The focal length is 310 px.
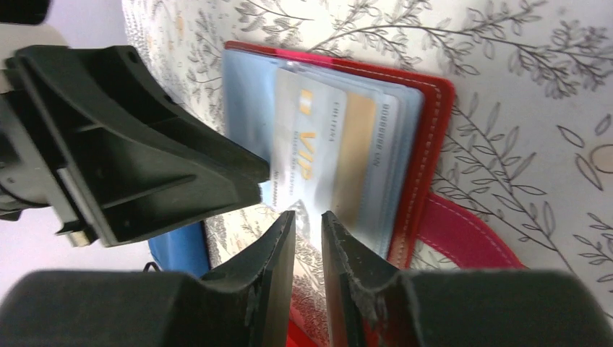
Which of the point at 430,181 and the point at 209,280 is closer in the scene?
the point at 209,280

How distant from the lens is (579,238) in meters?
0.086

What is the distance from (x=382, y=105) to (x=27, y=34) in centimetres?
18.6

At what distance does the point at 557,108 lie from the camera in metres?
0.083

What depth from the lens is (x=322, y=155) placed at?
15.2 centimetres

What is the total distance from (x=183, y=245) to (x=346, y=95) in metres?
0.289

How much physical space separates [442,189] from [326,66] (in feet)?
0.250

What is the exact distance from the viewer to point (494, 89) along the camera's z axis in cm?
9.4

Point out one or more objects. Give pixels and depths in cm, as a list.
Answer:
- whitish credit card (318,152): 15.4 cm

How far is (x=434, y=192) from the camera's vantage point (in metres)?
0.118

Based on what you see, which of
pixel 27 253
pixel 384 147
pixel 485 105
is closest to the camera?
pixel 485 105

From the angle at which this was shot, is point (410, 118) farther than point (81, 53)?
No

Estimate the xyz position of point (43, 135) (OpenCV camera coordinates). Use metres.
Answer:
(-0.131, -0.020, 0.152)

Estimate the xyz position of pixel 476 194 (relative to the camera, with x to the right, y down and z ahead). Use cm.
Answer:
(5.7, 0.6, 10.6)

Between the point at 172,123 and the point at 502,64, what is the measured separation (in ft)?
0.549

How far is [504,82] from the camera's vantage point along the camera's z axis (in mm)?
92

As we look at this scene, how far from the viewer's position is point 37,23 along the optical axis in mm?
166

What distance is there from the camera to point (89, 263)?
681 mm
